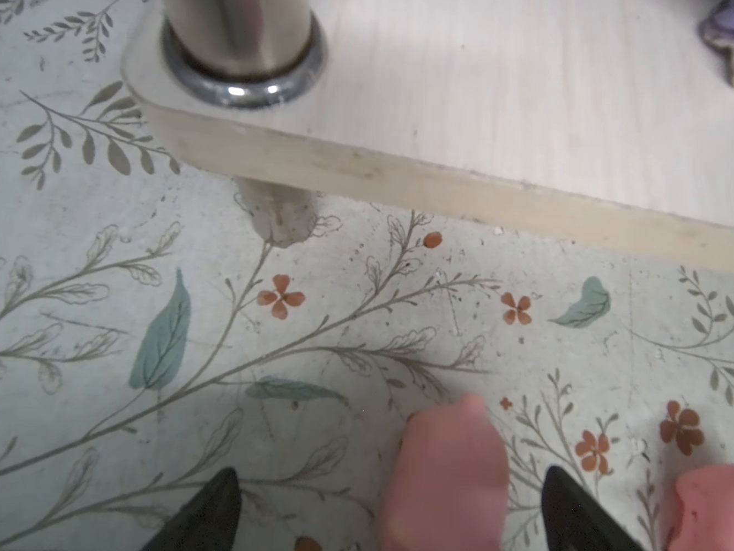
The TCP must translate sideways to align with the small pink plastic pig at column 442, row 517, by 0.013m right.
